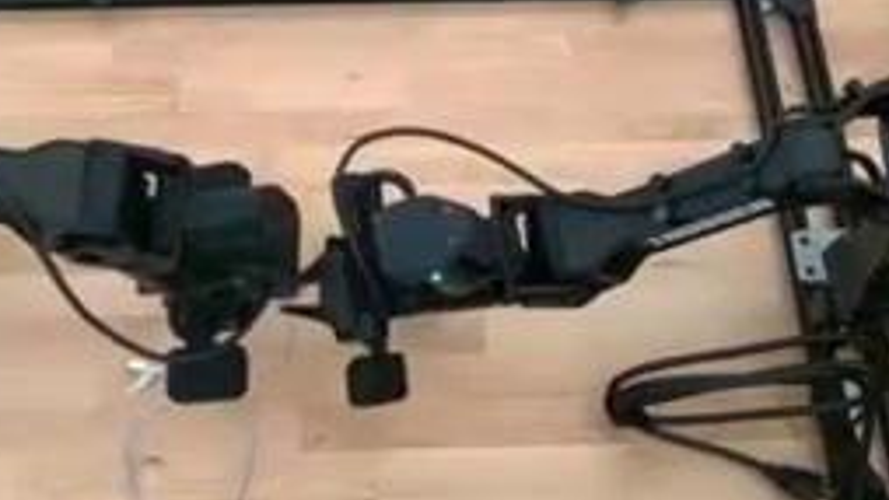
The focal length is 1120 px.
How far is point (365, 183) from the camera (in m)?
0.90
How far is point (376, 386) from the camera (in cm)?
85.9
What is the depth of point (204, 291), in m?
0.82
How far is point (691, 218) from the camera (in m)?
0.74
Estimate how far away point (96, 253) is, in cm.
70.5
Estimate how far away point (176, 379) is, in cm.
83.0
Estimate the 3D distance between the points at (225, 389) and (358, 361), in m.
0.11
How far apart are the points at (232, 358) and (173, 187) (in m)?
0.16
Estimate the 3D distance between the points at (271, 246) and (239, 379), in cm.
13.7
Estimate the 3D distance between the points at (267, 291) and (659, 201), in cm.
28.6
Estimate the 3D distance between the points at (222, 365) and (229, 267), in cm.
10.9
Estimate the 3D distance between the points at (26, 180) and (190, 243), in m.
0.12
